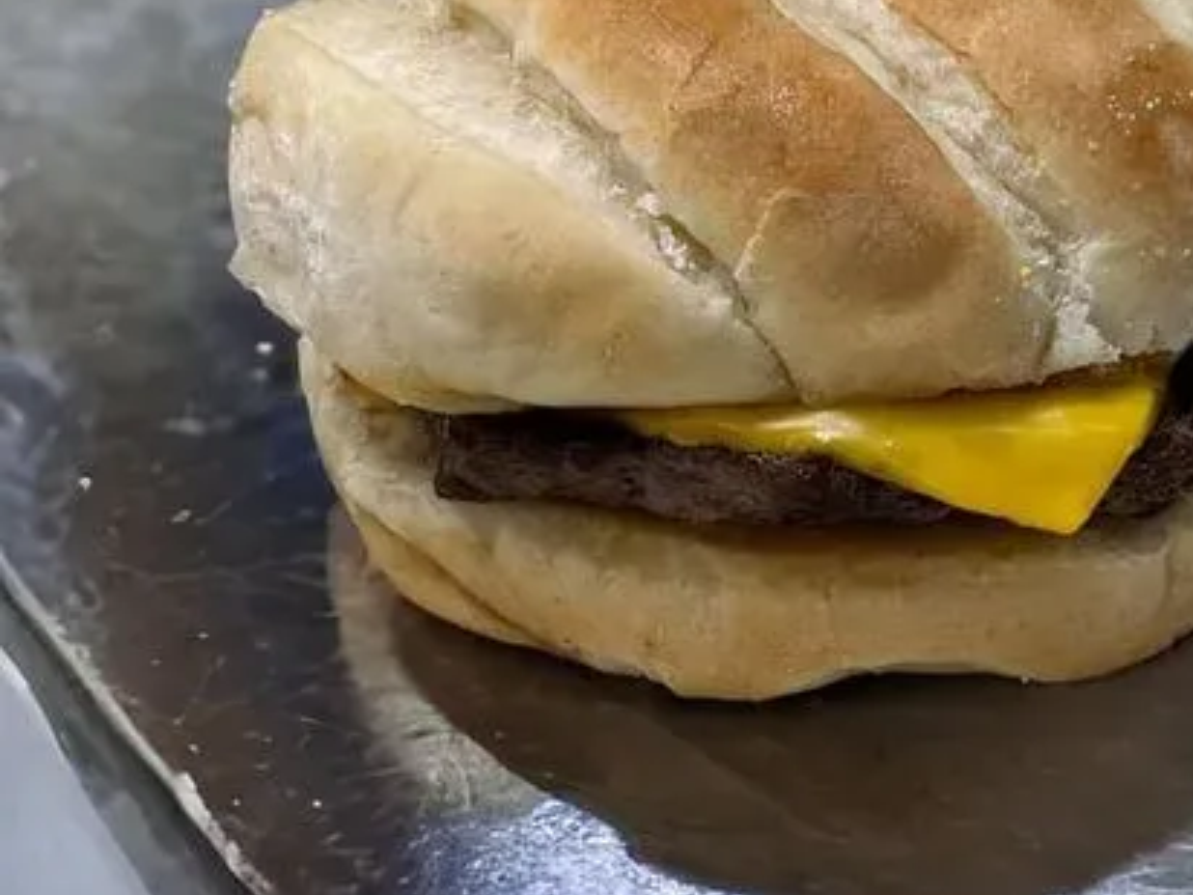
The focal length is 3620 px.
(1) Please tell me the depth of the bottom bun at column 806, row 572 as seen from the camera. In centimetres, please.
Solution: 36.1
